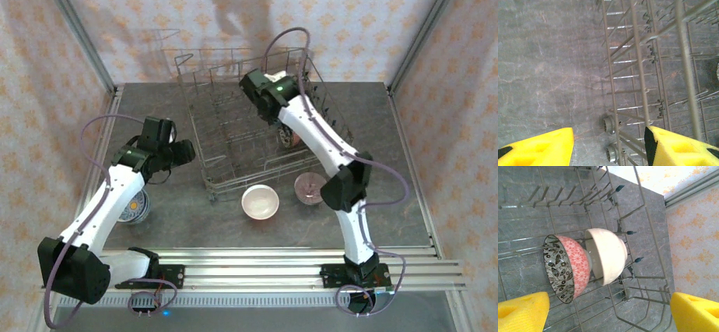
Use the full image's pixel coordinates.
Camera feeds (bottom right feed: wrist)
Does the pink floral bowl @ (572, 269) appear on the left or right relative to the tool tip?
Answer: Should be left.
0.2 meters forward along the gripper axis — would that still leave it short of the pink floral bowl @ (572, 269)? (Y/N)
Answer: N
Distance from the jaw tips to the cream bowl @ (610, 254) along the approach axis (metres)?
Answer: About 0.134 meters, forward only.
